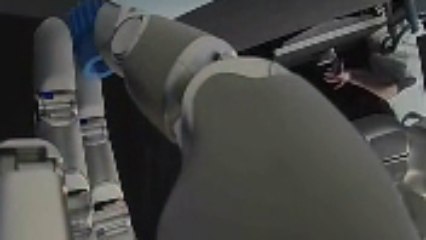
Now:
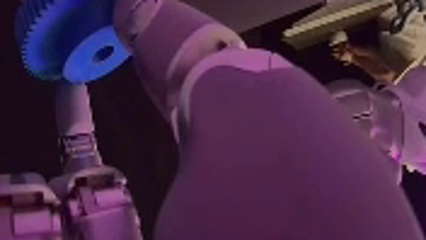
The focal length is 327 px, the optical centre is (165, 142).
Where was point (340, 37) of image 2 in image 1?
[329, 57]
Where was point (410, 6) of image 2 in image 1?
[402, 27]
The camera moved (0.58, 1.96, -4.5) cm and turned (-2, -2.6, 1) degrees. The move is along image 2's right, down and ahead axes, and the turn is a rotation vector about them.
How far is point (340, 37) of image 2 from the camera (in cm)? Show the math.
Match in image 1: (329, 57)
Lens distortion: too large to triangulate
Depth ~ 192.4 cm
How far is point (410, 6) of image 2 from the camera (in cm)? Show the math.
Match in image 1: (402, 27)
Lens distortion: too large to triangulate
Depth ~ 111.6 cm
